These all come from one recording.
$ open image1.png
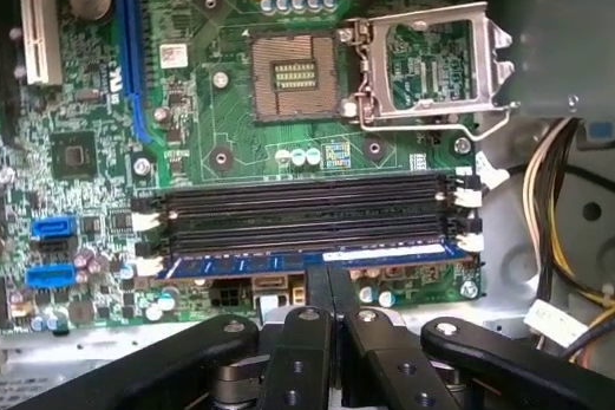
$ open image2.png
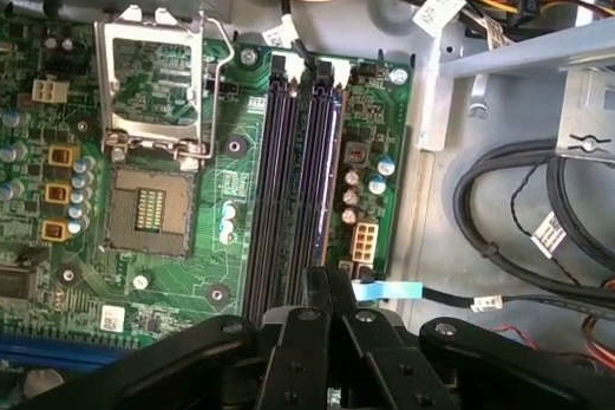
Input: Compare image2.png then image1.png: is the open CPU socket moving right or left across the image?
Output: Right
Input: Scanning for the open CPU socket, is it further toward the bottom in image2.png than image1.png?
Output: Yes
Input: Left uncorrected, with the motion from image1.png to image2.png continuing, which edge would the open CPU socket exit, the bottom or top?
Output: Bottom
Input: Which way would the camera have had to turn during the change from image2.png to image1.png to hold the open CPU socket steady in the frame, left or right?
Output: Right
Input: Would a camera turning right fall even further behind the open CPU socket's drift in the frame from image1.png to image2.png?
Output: Yes
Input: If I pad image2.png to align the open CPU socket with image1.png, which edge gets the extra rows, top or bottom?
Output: Bottom
